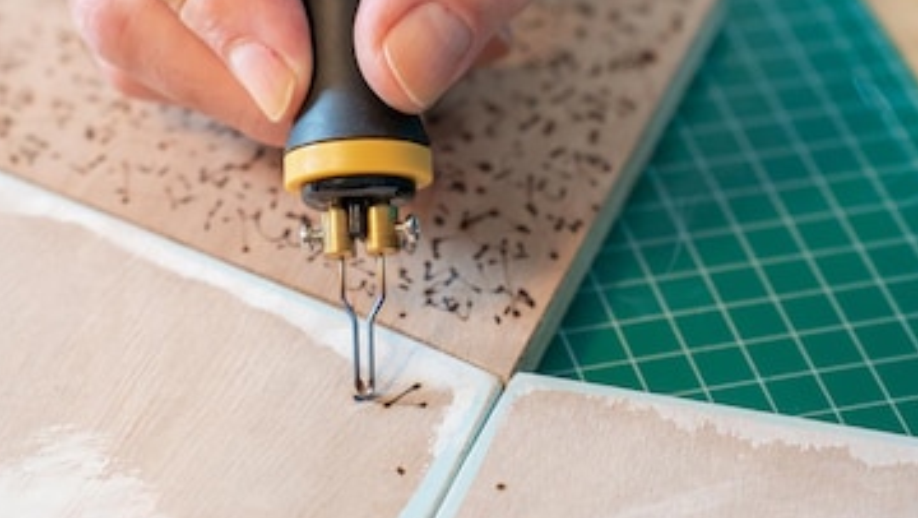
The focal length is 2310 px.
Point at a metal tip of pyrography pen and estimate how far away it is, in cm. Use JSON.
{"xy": [365, 330], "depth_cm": 39.9}
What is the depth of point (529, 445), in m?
0.38
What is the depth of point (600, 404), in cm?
39.0
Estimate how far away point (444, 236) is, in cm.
41.8
